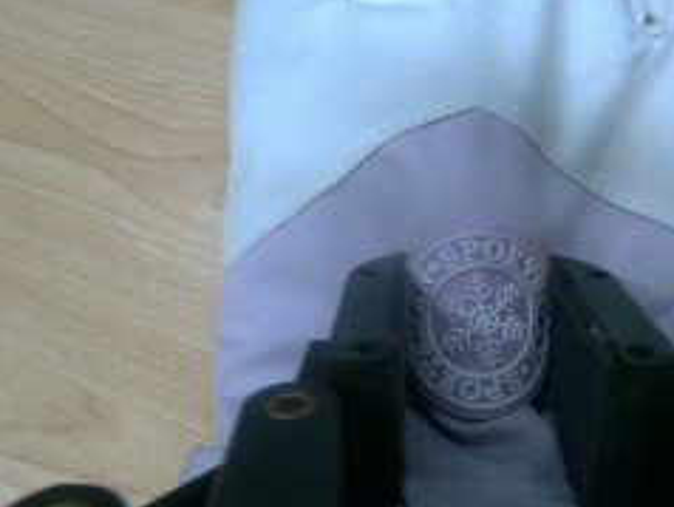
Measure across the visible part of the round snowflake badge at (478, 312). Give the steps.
Real span ≈ 2.8 cm
Edges: (478, 233), (478, 420)
Span in the image = 420 - 233 = 187 px
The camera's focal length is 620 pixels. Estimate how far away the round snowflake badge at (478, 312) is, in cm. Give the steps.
Depth = focal length · real span / span in the image = 620 · 2.8 / 187 = 9.3 cm
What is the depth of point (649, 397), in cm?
7.2
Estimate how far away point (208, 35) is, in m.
0.168
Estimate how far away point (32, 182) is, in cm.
15.3
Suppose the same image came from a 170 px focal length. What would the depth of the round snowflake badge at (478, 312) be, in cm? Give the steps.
Depth = focal length · real span / span in the image = 170 · 2.8 / 187 = 2.5 cm
